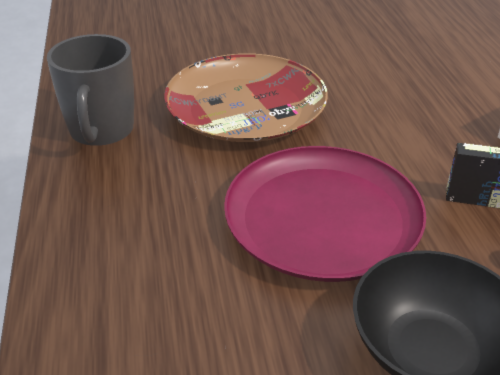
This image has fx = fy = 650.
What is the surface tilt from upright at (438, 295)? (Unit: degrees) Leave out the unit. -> 47
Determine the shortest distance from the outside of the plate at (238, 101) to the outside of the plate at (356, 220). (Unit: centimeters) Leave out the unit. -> 2.2
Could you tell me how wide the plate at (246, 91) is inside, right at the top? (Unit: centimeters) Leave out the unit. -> 18.3
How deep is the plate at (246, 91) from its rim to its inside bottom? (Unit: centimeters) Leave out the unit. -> 2.0
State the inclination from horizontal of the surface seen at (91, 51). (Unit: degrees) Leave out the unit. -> 88
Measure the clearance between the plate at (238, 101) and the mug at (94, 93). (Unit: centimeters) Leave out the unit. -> 3.5
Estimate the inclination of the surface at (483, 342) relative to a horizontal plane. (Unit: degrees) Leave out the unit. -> 34
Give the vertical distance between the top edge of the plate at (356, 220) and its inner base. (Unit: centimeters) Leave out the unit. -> 1.5
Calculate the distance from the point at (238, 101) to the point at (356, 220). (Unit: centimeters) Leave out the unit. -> 24.0
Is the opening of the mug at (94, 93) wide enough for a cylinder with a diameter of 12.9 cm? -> nope
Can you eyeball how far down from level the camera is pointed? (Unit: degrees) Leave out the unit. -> 39
